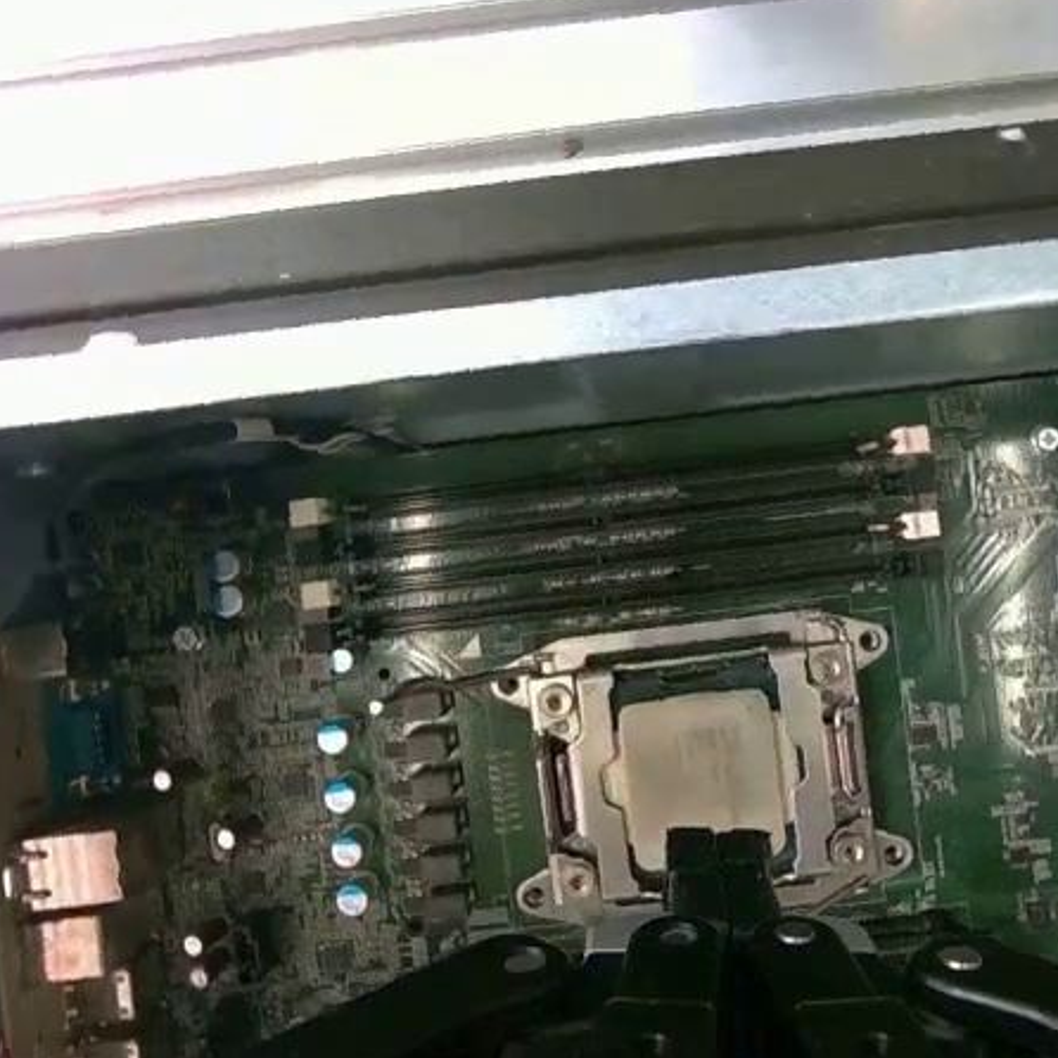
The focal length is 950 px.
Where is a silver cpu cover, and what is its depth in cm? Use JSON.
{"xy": [719, 724], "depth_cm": 23.5}
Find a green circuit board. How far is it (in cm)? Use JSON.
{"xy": [1052, 670], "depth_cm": 24.4}
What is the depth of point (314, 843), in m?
0.243
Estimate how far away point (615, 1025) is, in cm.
9.4
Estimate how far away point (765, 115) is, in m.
0.271
